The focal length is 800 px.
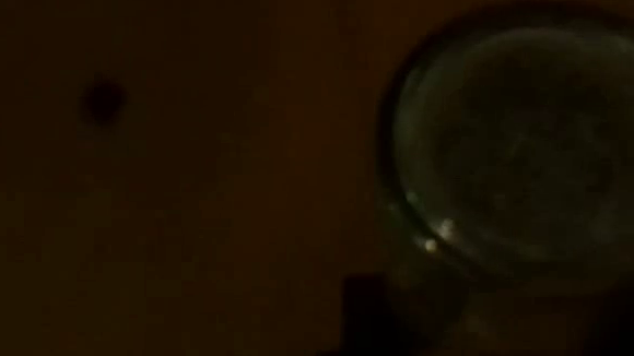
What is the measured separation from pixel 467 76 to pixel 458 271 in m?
0.02

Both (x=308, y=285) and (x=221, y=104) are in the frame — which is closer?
(x=308, y=285)

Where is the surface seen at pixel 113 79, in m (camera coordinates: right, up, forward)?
(-0.057, 0.028, 0.230)

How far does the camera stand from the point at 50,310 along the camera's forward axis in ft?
0.69

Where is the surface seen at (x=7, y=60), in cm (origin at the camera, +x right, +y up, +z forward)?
(-9.2, 3.5, 24.4)

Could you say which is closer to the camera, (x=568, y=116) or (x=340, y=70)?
(x=568, y=116)

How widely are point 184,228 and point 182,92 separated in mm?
39

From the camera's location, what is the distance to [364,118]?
0.666 ft

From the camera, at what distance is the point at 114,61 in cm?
23.2

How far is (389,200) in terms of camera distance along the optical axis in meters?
0.09

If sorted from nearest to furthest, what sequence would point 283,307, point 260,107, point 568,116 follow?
point 568,116 < point 283,307 < point 260,107

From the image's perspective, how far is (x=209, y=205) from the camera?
0.680ft

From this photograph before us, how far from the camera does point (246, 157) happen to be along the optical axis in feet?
0.69

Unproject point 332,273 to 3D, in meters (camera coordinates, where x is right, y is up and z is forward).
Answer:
(0.004, -0.023, 0.192)

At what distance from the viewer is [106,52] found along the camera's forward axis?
0.23m

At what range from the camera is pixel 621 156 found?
88mm

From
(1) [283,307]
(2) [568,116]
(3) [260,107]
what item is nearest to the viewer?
(2) [568,116]

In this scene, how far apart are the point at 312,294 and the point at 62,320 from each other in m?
0.07

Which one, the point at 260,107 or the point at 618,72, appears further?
the point at 260,107

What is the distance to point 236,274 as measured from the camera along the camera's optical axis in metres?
0.20

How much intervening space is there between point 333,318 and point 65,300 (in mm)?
73

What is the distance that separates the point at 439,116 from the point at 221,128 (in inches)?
4.98
